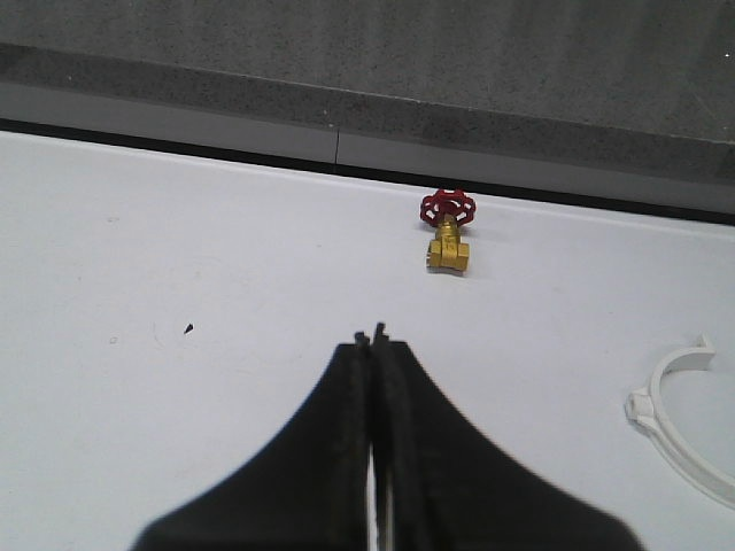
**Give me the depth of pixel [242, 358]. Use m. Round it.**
0.41 meters from the camera.

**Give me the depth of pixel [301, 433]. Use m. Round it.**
0.08 meters from the camera.

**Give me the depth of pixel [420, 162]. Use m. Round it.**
0.58 meters from the camera.

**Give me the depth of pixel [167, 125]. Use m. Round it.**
0.58 meters from the camera.

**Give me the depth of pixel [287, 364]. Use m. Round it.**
0.41 meters from the camera.

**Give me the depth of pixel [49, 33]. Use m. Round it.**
0.55 meters from the camera.

